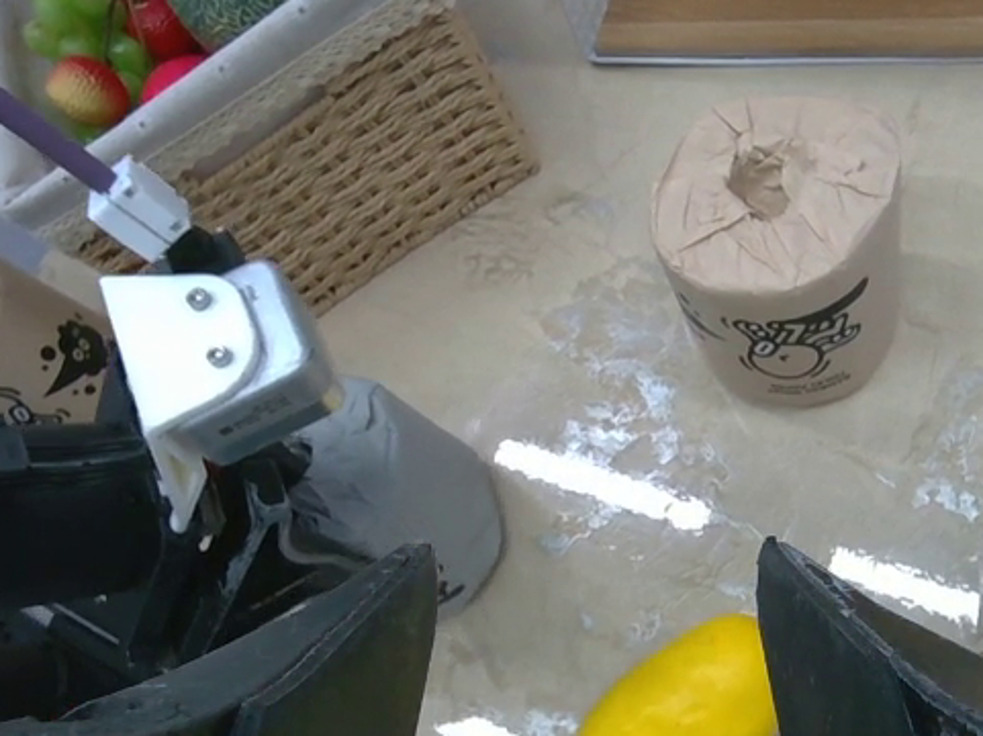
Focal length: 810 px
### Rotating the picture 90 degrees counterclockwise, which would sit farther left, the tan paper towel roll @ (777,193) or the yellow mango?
the tan paper towel roll

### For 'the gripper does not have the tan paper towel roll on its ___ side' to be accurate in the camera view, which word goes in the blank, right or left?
left

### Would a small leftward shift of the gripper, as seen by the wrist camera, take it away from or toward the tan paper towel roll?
away from

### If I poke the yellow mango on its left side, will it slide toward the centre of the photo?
no

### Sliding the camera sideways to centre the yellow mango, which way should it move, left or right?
right

